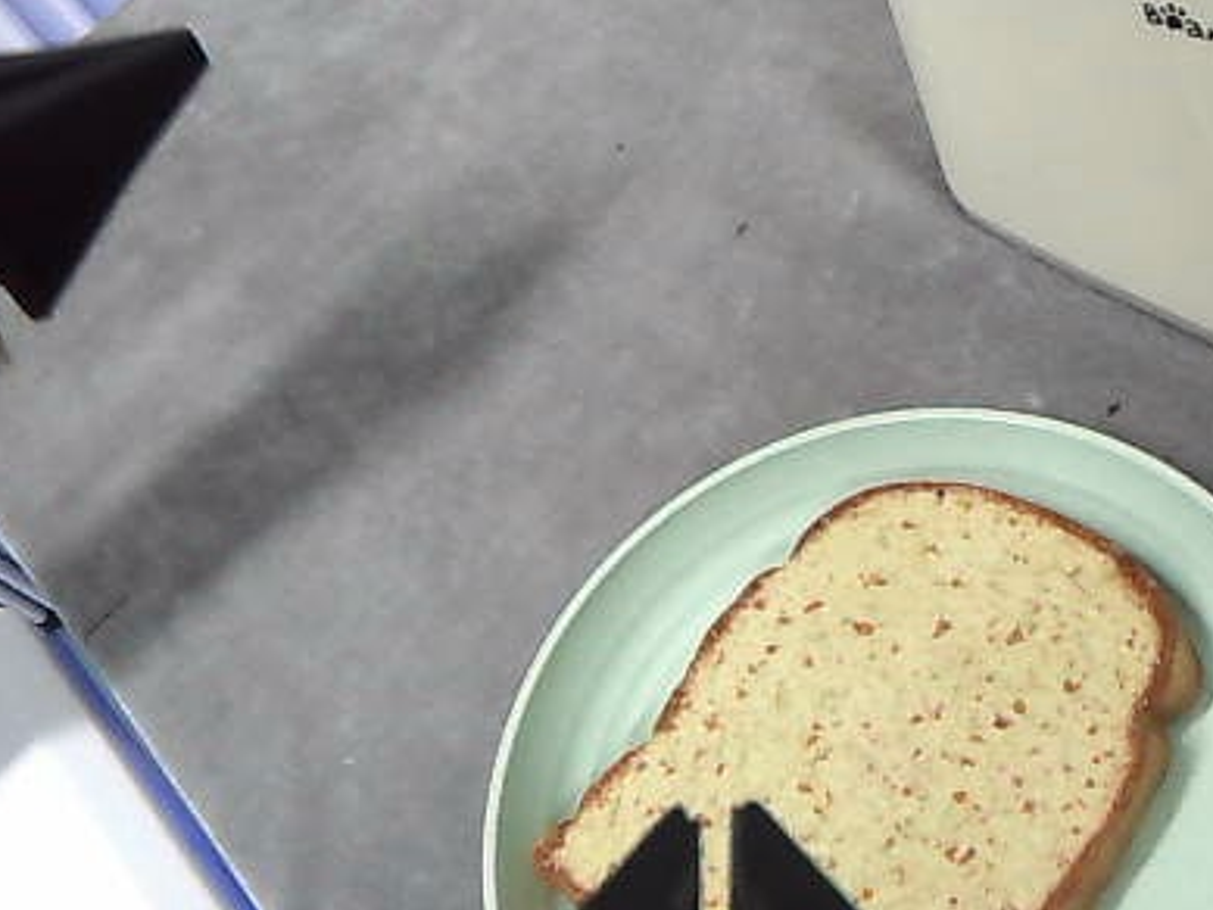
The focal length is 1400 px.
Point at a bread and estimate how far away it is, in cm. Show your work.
Location: (955, 677)
Opposite edges: (714, 626), (1088, 902)
Span in the image = √((1088 - 714)² + (902 - 626)²) = 465 px
Actual span ≈ 11.1 cm
Distance = focal length · actual span / span in the image = 1400 · 11.1 / 465 = 33.4 cm
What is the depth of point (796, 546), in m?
0.358
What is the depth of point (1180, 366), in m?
0.375
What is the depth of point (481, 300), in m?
0.489
